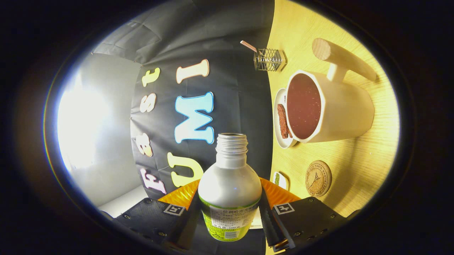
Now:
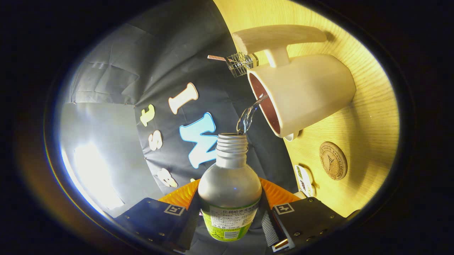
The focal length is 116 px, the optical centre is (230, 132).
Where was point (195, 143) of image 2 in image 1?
[186, 117]
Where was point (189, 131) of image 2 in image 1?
[185, 104]
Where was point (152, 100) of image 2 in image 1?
[161, 64]
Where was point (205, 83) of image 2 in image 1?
[219, 65]
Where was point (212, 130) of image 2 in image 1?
[208, 110]
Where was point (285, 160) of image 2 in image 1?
[267, 164]
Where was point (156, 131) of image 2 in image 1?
[152, 94]
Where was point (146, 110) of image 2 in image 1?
[151, 72]
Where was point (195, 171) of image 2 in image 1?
[176, 145]
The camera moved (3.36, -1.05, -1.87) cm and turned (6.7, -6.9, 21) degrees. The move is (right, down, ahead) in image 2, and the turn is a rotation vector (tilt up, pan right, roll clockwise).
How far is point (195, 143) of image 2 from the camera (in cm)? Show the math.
Same point in image 1: (186, 117)
Lens distortion: small
With the camera's turn undone = (186, 117) rotated by (-6.7, 6.9, -21) degrees = (201, 144)
Shift in x = 201 − 195 = 6 px, too small to triangulate
Estimated depth ≈ 78.5 cm
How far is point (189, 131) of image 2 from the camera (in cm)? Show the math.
Same point in image 1: (185, 104)
Lens distortion: too large to triangulate
Estimated depth ≈ 80.1 cm
